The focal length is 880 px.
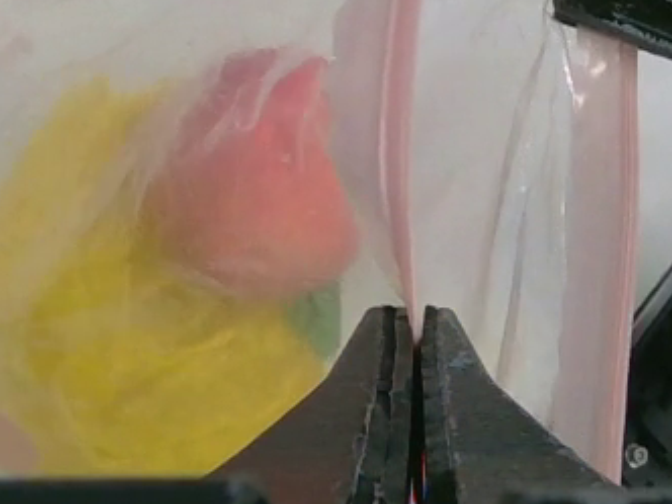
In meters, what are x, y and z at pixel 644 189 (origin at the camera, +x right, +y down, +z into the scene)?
(0.200, -0.040, 0.550)

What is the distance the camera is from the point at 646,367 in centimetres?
51.2

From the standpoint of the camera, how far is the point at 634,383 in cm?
50.7

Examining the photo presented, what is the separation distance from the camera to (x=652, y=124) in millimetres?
565

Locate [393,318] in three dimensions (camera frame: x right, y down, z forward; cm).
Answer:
(0.9, 1.0, 13.3)

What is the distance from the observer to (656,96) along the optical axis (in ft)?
1.878

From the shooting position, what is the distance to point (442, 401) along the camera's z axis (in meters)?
0.097

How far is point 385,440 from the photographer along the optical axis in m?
0.091

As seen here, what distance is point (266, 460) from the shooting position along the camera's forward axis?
0.084 meters

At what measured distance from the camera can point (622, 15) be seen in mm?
198

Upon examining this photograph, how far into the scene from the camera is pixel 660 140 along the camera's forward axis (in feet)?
1.852
